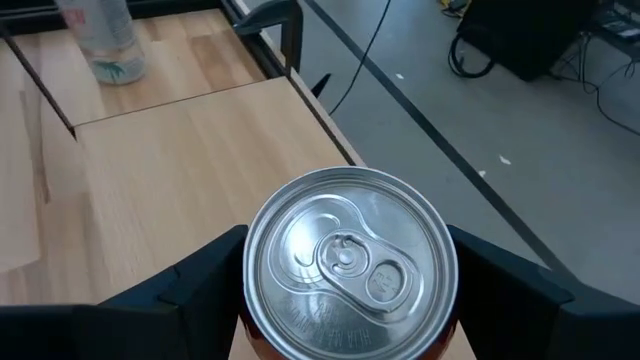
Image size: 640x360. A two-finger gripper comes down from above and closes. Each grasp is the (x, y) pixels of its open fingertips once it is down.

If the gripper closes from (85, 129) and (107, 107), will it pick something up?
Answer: No

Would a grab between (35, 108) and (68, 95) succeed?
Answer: Yes

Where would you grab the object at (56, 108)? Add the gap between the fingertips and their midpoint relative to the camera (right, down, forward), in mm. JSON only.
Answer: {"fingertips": [[37, 109], [69, 98]], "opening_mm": 28, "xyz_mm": [-254, -74, 311]}

